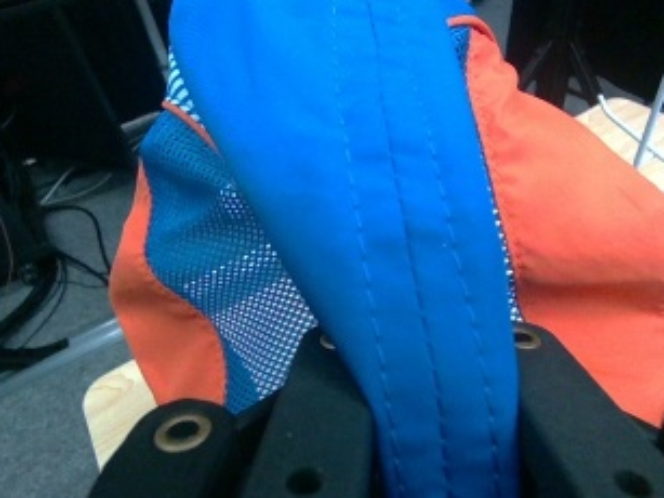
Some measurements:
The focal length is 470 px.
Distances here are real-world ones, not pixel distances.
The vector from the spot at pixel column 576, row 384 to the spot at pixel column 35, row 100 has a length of 69 inches.
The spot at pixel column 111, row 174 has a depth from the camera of 71 inches.
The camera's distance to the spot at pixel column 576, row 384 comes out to 3 inches.
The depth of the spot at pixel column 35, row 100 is 58 inches.
